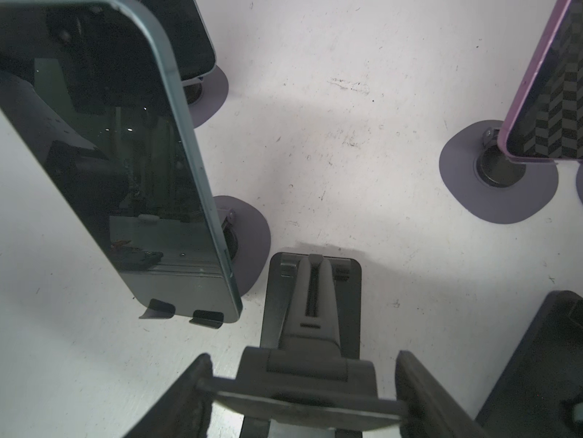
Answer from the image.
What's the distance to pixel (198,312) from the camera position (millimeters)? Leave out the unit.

150

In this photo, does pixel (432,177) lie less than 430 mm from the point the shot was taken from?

Yes.

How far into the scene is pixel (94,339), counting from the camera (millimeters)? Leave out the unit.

198

